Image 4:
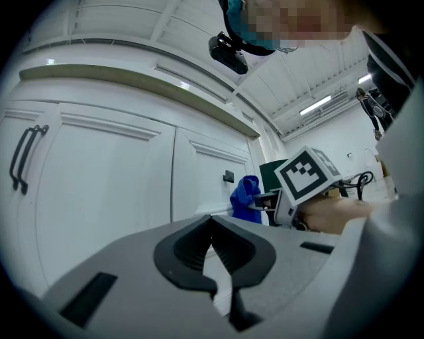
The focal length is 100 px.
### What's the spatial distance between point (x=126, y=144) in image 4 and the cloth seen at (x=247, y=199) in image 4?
In the real scene, point (x=126, y=144) in image 4 and the cloth seen at (x=247, y=199) in image 4 are separated by 26 cm, point to point.

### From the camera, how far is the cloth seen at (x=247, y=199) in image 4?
The range from the camera to the cloth seen at (x=247, y=199) in image 4 is 20 cm.

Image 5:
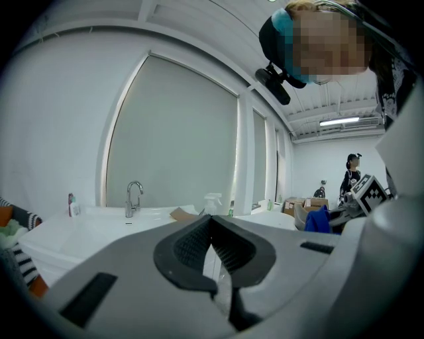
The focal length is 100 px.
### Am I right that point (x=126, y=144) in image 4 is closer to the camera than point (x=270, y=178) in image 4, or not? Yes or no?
Yes

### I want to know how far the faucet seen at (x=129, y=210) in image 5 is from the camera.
The distance from the camera to the faucet seen at (x=129, y=210) in image 5 is 54 cm.

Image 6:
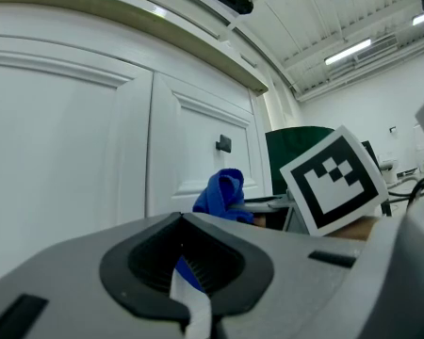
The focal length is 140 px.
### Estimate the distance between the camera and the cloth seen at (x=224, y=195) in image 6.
Along the camera's viewing axis, the cloth seen at (x=224, y=195) in image 6 is 18 cm out.

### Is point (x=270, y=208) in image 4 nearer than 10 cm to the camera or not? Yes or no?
No

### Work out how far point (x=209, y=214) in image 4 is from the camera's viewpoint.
The depth of point (x=209, y=214) in image 4 is 20 cm.

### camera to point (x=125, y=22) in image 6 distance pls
Point (x=125, y=22) in image 6 lies at roughly 14 cm from the camera.

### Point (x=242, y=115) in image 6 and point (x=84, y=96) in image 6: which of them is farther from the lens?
Of the two, point (x=242, y=115) in image 6 and point (x=84, y=96) in image 6, the farther is point (x=242, y=115) in image 6.

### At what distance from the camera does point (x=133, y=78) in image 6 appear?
Along the camera's viewing axis, point (x=133, y=78) in image 6 is 16 cm out.

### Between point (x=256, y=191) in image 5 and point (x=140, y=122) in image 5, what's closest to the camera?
Of point (x=256, y=191) in image 5 and point (x=140, y=122) in image 5, the lower depth value goes to point (x=140, y=122) in image 5.

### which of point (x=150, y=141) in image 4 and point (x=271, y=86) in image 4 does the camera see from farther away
Of the pair point (x=150, y=141) in image 4 and point (x=271, y=86) in image 4, the one farther out is point (x=271, y=86) in image 4.

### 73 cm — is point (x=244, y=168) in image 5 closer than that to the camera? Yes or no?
No

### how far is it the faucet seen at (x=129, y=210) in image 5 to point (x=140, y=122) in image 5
A string stretched from the faucet seen at (x=129, y=210) in image 5 to point (x=140, y=122) in image 5 would measure 77 cm.

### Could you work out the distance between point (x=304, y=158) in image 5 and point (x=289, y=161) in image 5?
Taking depth into account, point (x=304, y=158) in image 5 and point (x=289, y=161) in image 5 are 87 cm apart.

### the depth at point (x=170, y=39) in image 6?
From where the picture was taken, point (x=170, y=39) in image 6 is about 20 cm away.

